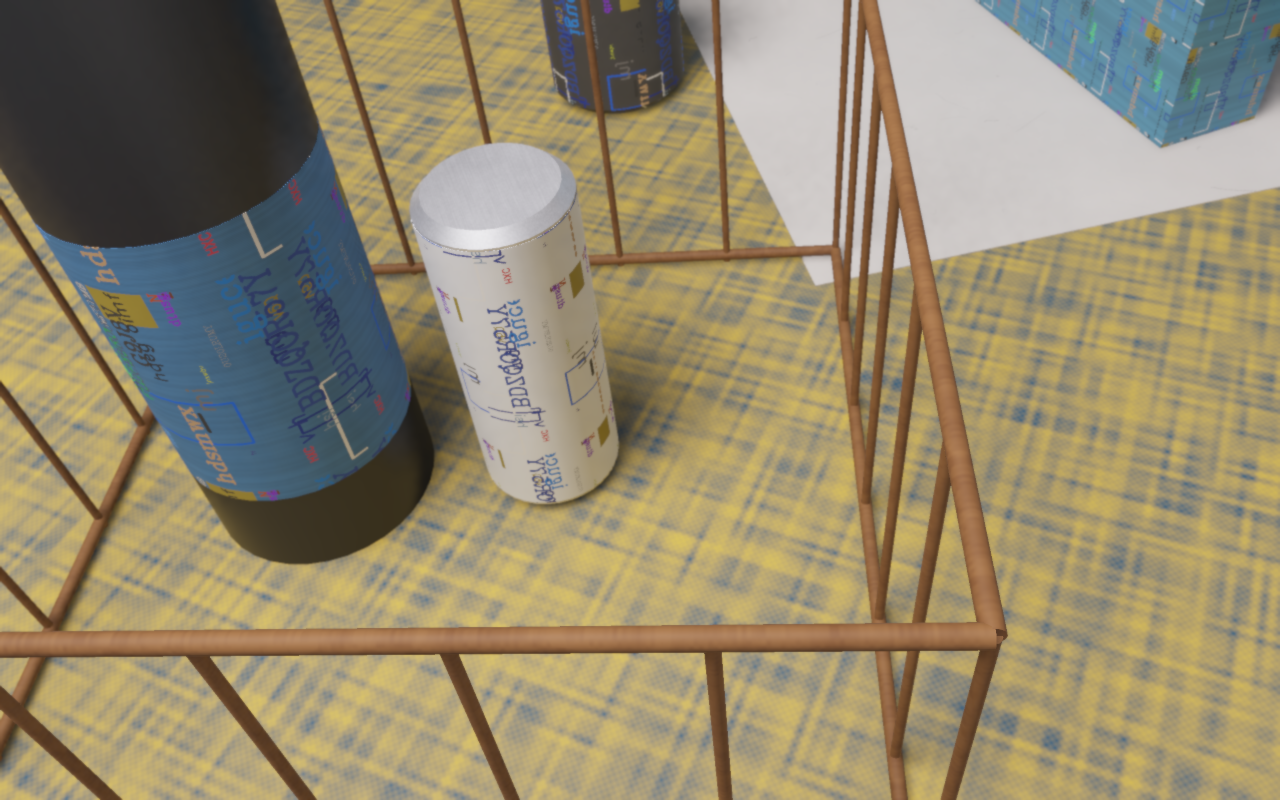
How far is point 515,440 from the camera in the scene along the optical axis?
1.296ft

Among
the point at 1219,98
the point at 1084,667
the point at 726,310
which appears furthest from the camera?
the point at 1219,98

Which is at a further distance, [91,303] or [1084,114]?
[1084,114]

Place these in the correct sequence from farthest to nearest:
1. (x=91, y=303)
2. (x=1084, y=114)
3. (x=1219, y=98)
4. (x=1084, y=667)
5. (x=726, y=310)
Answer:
(x=1084, y=114) > (x=1219, y=98) > (x=726, y=310) > (x=1084, y=667) > (x=91, y=303)

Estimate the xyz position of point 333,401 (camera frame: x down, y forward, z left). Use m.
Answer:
(0.001, 0.370, 0.103)

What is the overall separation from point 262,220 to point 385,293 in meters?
0.207

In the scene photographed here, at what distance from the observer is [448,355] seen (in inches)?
19.25

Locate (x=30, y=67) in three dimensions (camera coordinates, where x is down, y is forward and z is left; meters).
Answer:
(-0.080, 0.263, 0.146)

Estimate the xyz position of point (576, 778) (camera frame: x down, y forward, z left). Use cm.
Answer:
(12.1, 35.1, 2.0)

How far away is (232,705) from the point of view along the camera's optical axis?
0.225 m

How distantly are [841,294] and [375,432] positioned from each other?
21.2cm

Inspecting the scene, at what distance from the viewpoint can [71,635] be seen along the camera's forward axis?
0.691 ft

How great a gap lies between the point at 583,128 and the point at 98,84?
35.4 cm

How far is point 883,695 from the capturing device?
1.163 ft

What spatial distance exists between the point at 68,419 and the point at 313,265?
0.708 ft

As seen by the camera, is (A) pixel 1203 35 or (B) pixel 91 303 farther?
(A) pixel 1203 35

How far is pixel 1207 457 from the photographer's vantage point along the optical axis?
413 mm

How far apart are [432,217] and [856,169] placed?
16.8 cm

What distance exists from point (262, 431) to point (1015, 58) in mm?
457

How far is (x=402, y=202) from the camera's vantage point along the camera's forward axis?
1.869 ft

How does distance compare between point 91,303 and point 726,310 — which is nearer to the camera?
point 91,303

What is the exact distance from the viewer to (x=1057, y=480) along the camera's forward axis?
0.413 metres

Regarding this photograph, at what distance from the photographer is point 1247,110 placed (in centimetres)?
54.2
